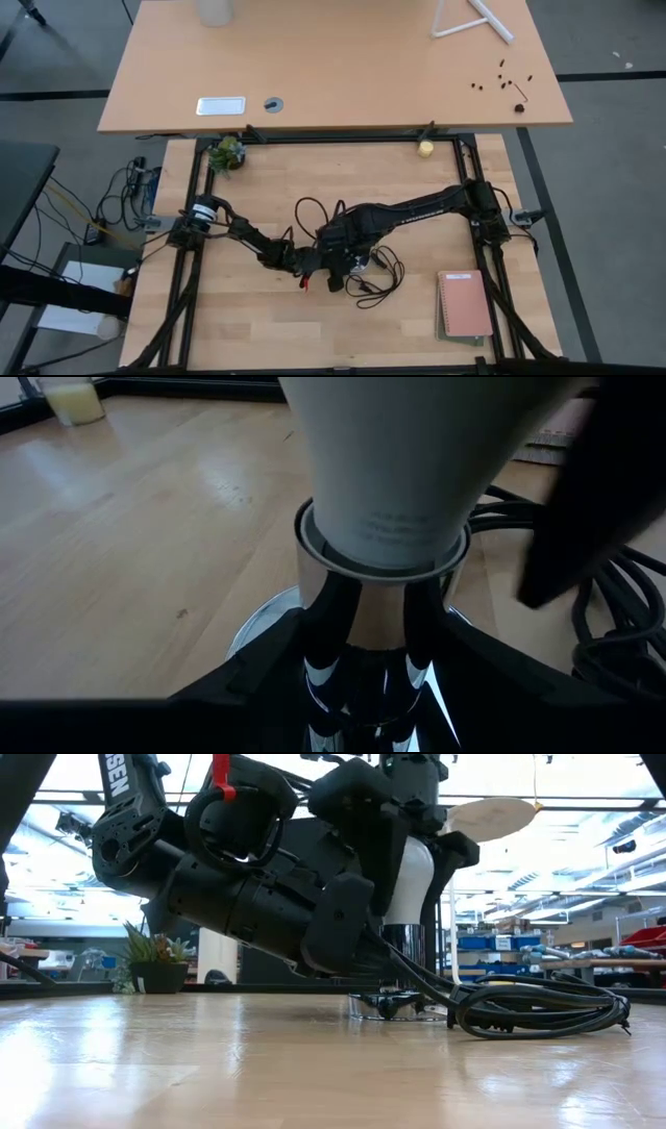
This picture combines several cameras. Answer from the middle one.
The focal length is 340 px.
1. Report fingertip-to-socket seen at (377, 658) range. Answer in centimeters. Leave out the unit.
2.3
